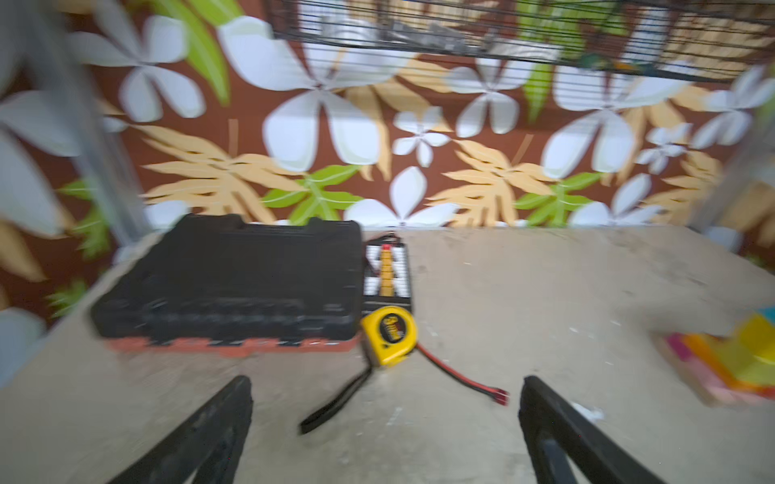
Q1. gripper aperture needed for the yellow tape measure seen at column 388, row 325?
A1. 2.1 inches

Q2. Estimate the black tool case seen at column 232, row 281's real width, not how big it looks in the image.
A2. 10.4 inches

